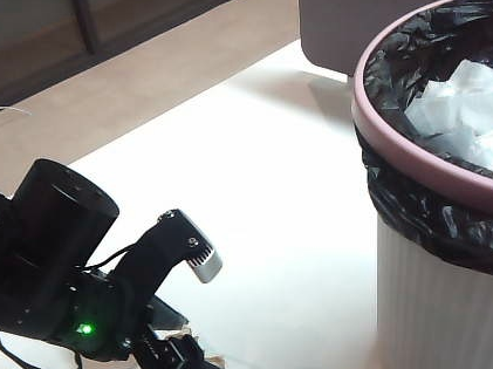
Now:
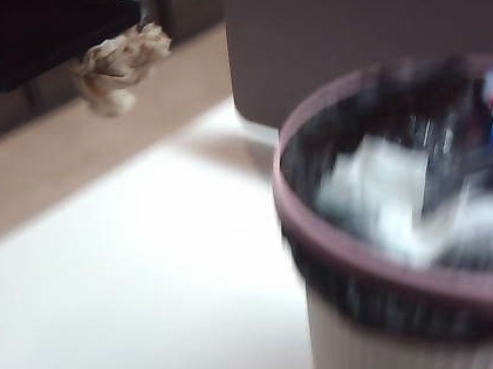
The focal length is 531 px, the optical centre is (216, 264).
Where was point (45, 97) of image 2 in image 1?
[102, 41]
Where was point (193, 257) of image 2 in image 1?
[252, 199]
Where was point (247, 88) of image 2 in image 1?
[319, 24]
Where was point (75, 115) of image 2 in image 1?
[133, 62]
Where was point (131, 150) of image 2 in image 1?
[186, 98]
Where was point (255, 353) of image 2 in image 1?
[313, 297]
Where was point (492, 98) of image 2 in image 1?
out of view
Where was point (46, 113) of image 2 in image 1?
[102, 57]
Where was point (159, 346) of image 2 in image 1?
[215, 284]
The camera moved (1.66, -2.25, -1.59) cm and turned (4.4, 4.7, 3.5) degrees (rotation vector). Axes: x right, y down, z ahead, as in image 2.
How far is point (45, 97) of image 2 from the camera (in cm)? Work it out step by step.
In image 1: (102, 41)
Lens distortion: small
With the camera's turn undone = (102, 41) rotated by (-4.4, -4.7, -3.5) degrees = (47, 92)
Disparity in y = 92 - 97 = -5 px, too small to triangulate
Depth by eye: about 309.0 cm
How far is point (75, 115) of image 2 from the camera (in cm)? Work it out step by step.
In image 1: (133, 62)
Lens distortion: small
With the camera's turn undone = (133, 62) rotated by (-4.4, -4.7, -3.5) degrees = (79, 111)
Disparity in x = 79 - 75 = 4 px, too small to triangulate
Depth by eye: about 307.0 cm
